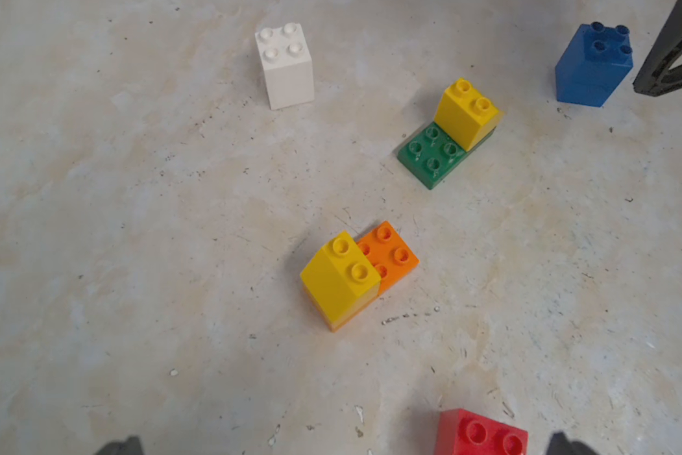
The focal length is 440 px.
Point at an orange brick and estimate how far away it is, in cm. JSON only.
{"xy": [383, 245], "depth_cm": 25.3}
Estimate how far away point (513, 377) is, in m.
0.237
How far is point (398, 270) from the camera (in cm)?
25.0
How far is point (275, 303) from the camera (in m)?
0.250
